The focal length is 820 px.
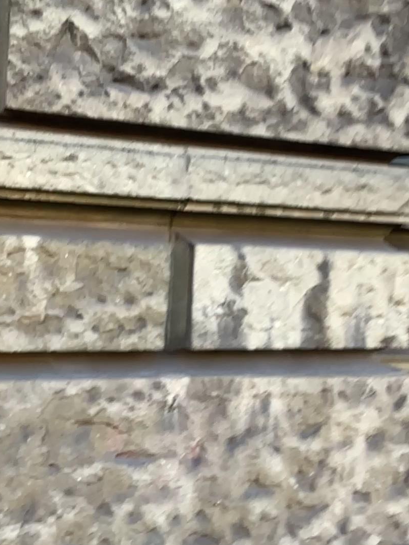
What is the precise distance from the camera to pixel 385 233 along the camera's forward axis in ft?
7.68

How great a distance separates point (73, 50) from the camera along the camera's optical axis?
69.2 inches

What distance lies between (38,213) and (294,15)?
2.53 ft

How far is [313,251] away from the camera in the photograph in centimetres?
202

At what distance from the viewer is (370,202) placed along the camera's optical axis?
201 cm

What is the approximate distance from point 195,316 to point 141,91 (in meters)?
0.53

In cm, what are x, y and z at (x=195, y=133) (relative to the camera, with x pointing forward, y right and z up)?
(188, -2, 32)

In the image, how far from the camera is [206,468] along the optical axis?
1.93 m

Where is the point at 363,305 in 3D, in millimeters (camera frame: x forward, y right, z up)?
(2051, 400, -83)

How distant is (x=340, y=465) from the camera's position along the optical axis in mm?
2058

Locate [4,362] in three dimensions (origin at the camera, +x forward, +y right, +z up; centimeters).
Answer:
(175, -42, -19)

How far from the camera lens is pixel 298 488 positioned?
202 centimetres

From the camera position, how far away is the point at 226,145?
74.9 inches

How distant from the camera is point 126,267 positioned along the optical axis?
1825mm

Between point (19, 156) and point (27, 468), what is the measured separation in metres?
0.67
